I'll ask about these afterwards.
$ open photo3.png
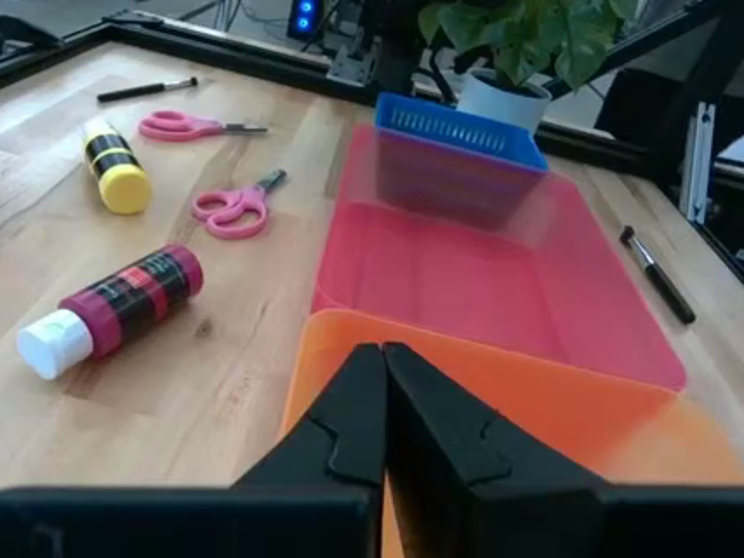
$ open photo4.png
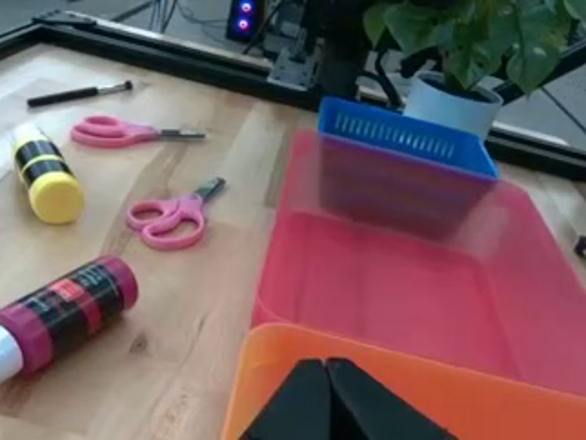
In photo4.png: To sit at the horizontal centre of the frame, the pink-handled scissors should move right.
